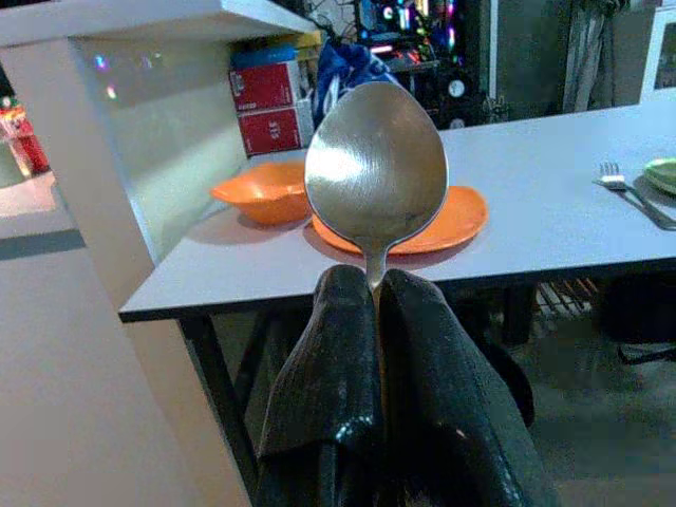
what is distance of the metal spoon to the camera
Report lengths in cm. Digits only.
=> 12.6
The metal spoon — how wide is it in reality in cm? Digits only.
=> 4.4
